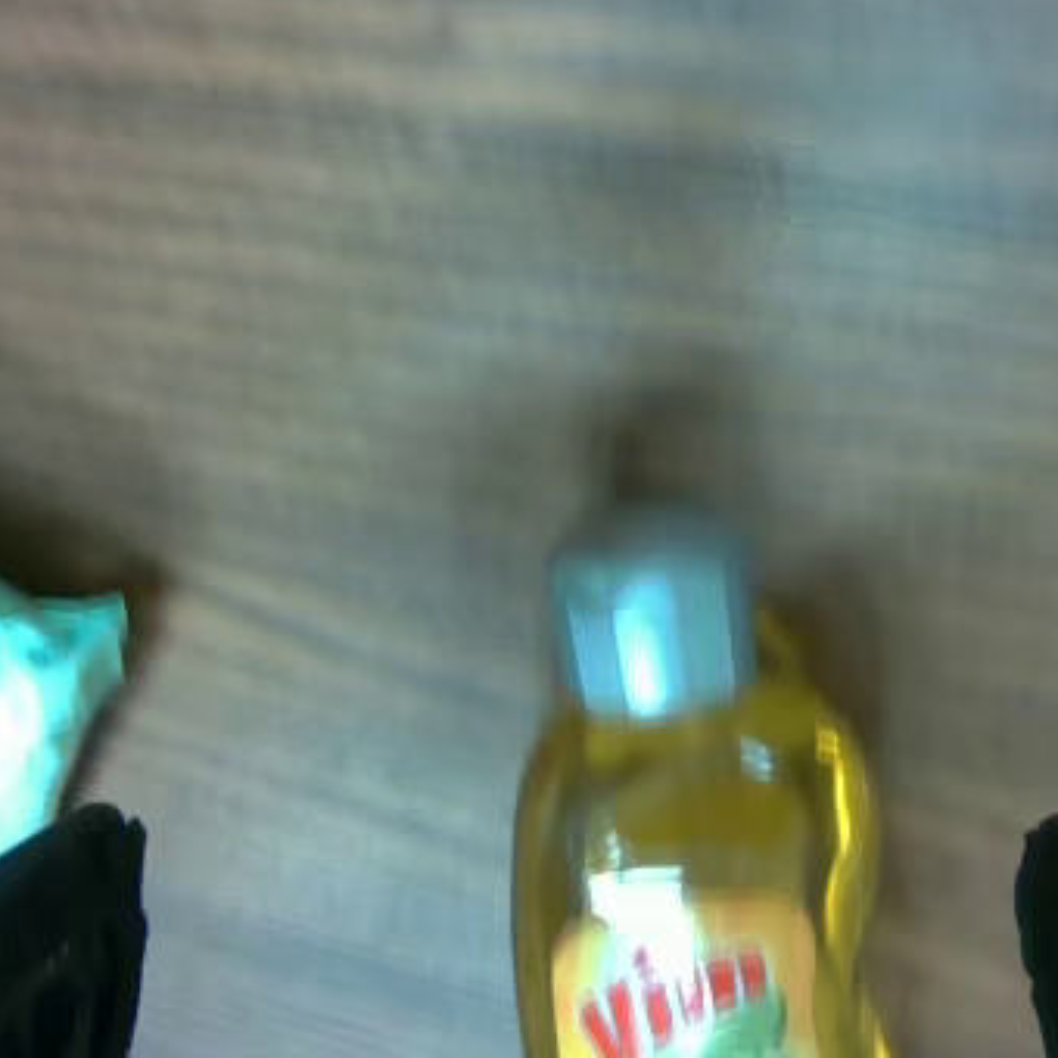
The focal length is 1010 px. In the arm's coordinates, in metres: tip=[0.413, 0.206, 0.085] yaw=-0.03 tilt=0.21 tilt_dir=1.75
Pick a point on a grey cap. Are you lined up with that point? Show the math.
Grey cap: at (655, 620)
Spot straight below the gripper: (623, 656)
Error right in the image ~ 0.004 m
Error up in the image ~ 0.005 m
Image right, in the arm's axes = (cos(yaw), sin(yaw)) = (cos(-0.03), sin(-0.03)) = (1.000, -0.030)
Image up, in the arm's axes = (-sin(yaw), cos(yaw)) = (0.030, 1.000)
Move = error right * image right + error up * image up = 0.004 * (1.000, -0.030) + 0.005 * (0.030, 1.000) = (0.004, 0.005) m
Goal = tip + move = (0.413, 0.206) + (0.004, 0.005) = (0.417, 0.211) m
Length of the move = sqrt(0.004**2 + 0.005**2) = 0.006 m
Lined up (within 0.02 m)? 0.006 < 0.02, so yes
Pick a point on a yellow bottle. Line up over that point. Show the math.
Yellow bottle: at (695, 844)
Spot straight below the gripper: (623, 656)
Error right in the image ~ 0.011 m
Error up in the image ~ -0.027 m
Image right, in the arm's axes = (cos(yaw), sin(yaw)) = (cos(-0.03), sin(-0.03)) = (1.000, -0.030)
Image up, in the arm's axes = (-sin(yaw), cos(yaw)) = (0.030, 1.000)
Move = error right * image right + error up * image up = 0.011 * (1.000, -0.030) + (-0.027) * (0.030, 1.000) = (0.010, -0.027) m
Goal = tip + move = (0.413, 0.206) + (0.010, -0.027) = (0.423, 0.179) m
Length of the move = sqrt(0.010**2 + (-0.027)**2) = 0.029 m
Lined up already (within 0.02 m)? 0.029 >= 0.02, so no
